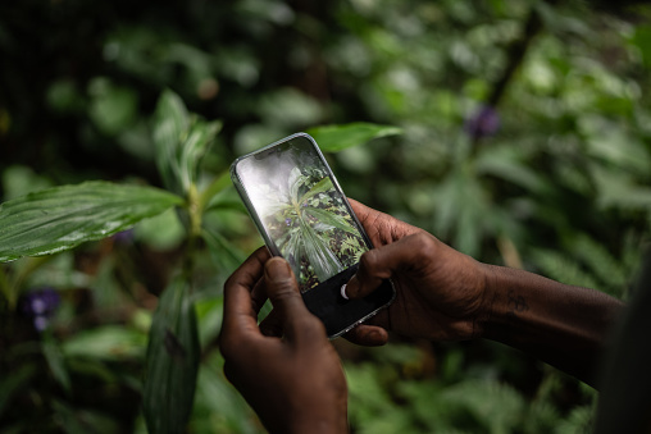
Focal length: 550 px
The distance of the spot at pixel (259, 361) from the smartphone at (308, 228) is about 0.118 m.
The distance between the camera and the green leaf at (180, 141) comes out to 0.492 m.
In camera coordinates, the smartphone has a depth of 0.406 m.
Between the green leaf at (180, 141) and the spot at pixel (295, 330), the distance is 0.245 m.
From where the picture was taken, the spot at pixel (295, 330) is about 0.319 m away.
